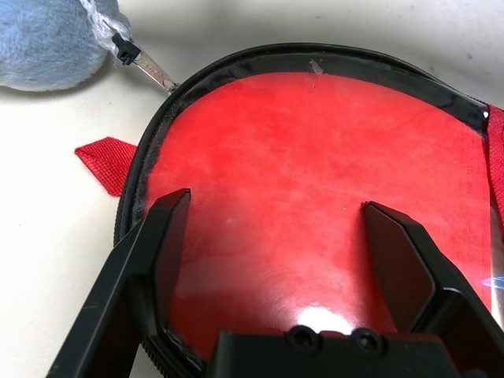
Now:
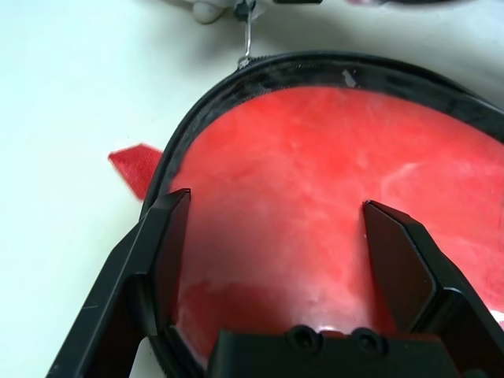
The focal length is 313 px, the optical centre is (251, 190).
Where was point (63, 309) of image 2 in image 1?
[76, 286]
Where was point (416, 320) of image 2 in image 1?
on the gripper
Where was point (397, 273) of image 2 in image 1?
on the gripper
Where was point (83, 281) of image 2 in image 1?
[94, 261]
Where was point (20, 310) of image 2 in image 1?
[35, 291]
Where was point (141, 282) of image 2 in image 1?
on the gripper
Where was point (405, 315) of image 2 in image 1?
on the gripper
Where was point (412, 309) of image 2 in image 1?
on the gripper
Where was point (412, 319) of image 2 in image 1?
on the gripper
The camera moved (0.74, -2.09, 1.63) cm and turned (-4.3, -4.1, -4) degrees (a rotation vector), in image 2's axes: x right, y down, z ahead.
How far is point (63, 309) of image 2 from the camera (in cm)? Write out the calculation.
In image 1: (76, 286)
Lens distortion: small
Without the rotation = (76, 286) rotated by (4.3, 4.1, 4) degrees = (102, 247)
Parallax in y = 247 - 309 = -62 px
Pixels from centre = 247 - 190 = 57 px
Depth = (focal length * move down - pixels from centre * move ahead) / parallax = (313 * (-2.09) - 57 * 1.63) / (-62) = (-654.17 - 92.91) / (-62) = -747.08 / (-62) = 12.0 cm
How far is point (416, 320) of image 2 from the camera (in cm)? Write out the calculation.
In image 1: it moves with the camera, so can't triangulate
Depth by eye: about 8.6 cm
